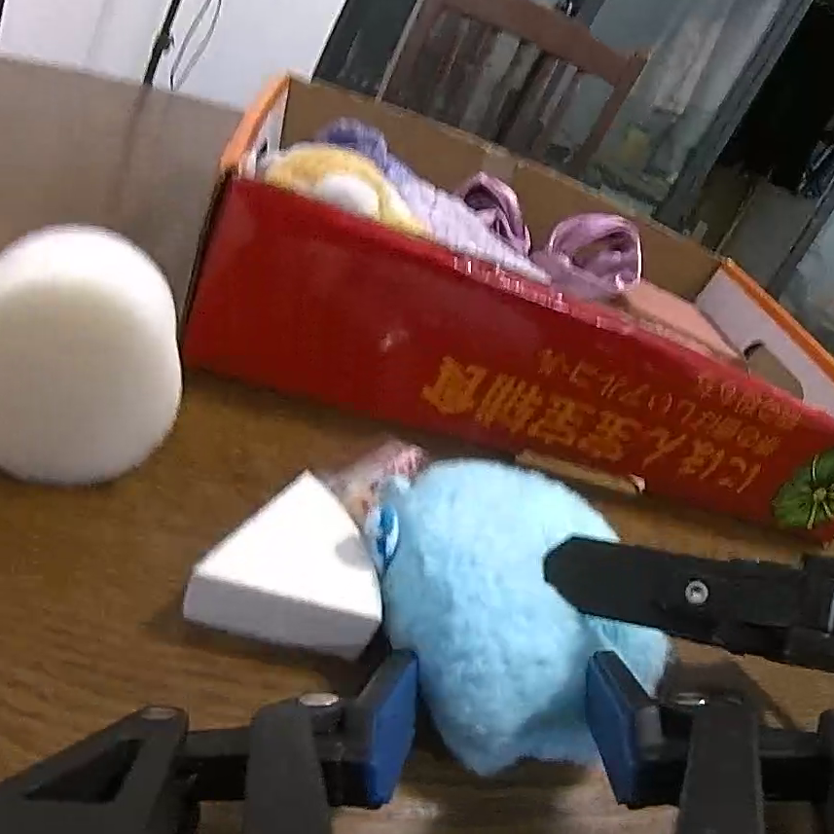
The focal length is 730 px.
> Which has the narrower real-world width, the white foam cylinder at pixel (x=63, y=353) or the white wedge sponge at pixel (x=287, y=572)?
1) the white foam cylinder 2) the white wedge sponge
2
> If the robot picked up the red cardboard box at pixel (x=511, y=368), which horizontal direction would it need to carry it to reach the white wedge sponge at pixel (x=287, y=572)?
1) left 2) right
1
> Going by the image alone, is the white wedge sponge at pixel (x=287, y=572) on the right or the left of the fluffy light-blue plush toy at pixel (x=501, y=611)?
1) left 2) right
1
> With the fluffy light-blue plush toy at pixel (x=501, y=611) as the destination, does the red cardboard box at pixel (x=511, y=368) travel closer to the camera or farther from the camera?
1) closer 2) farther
1
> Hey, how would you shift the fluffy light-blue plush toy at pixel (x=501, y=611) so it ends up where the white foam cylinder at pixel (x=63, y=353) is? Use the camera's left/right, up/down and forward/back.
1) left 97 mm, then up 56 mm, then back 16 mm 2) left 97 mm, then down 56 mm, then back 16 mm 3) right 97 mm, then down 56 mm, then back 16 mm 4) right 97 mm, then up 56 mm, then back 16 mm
1
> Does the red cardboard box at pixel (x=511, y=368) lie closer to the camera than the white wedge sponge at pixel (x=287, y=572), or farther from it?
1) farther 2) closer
1
